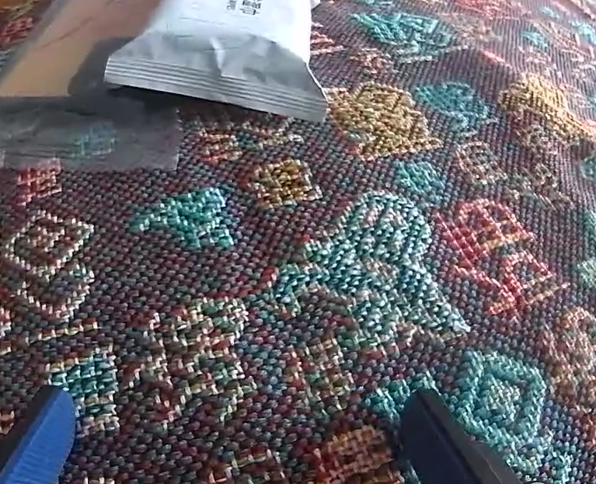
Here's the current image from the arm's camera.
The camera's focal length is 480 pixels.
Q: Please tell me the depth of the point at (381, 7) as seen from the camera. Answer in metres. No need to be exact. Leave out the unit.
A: 0.27
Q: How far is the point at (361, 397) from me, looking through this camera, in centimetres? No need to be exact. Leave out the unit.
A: 12
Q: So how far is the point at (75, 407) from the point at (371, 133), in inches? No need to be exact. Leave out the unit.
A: 6
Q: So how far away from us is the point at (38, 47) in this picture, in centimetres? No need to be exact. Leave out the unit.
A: 20
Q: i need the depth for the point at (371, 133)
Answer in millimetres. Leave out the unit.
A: 185
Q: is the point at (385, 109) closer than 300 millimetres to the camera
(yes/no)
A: Yes.
